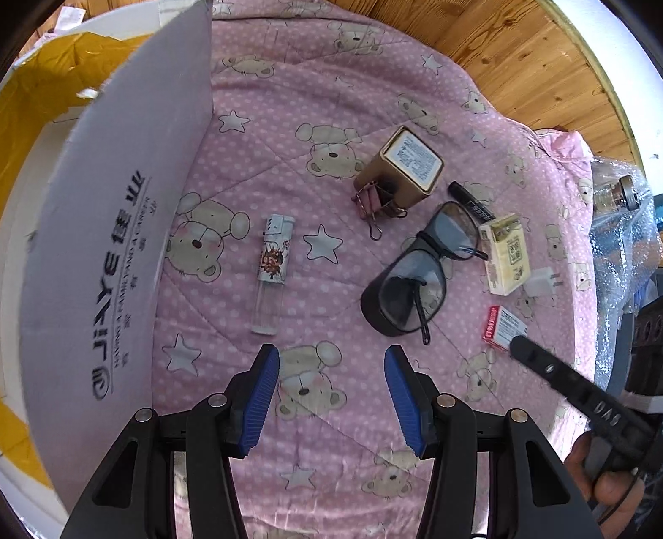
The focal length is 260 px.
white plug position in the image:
[542, 282]
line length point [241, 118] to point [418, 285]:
196 mm
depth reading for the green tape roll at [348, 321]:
green tape roll not found
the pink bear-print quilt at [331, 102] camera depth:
204 mm
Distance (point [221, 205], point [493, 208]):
279 mm
